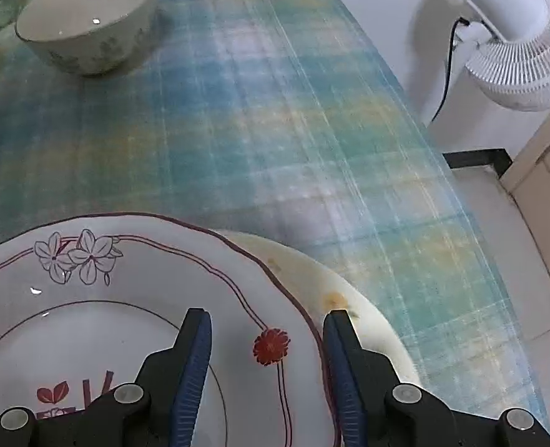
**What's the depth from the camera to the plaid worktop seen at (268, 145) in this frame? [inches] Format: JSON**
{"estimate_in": 10.6}

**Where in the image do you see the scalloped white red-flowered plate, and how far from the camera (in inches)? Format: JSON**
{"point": [118, 294], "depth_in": 5.7}

